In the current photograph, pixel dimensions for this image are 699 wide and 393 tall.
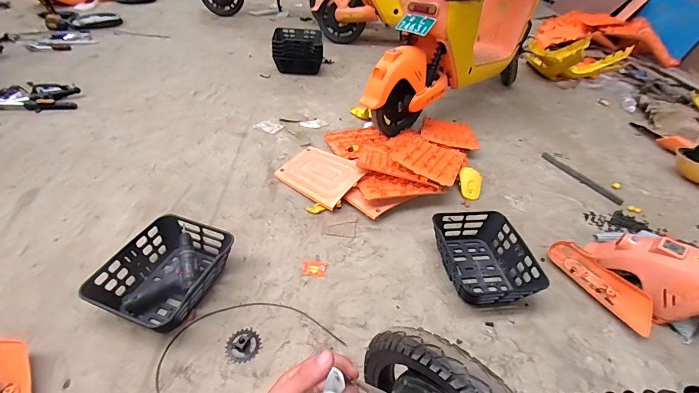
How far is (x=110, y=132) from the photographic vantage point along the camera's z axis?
1.530m

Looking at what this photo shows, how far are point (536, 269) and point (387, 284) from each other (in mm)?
448

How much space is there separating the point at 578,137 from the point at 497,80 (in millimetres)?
706

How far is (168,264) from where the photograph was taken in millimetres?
1029

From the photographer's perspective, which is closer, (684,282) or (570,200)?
(684,282)

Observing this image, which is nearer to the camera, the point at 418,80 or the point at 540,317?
the point at 540,317

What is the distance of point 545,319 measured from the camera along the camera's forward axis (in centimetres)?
100.0

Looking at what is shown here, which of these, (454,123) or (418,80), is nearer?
(418,80)

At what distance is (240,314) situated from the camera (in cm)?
93.9

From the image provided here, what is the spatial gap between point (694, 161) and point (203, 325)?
2159mm

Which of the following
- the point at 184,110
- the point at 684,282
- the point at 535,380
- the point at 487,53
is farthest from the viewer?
the point at 487,53

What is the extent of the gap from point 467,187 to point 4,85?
235.7 cm

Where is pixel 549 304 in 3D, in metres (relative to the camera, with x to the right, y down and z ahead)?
(0.613, 0.331, 1.033)

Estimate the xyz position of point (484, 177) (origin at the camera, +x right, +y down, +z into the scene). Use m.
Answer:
(0.605, -0.085, 1.506)

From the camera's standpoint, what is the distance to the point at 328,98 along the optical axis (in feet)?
6.486

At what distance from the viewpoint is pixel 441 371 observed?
49.1 centimetres

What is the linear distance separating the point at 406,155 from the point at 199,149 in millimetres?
905

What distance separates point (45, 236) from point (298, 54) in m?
1.589

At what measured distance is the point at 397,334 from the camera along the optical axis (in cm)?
57.5

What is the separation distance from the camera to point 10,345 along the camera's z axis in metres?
0.792

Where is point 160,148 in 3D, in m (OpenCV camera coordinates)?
(-0.824, -0.207, 1.469)

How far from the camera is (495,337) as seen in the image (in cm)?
94.2

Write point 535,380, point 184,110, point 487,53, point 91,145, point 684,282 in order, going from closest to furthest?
point 535,380 < point 684,282 < point 91,145 < point 184,110 < point 487,53
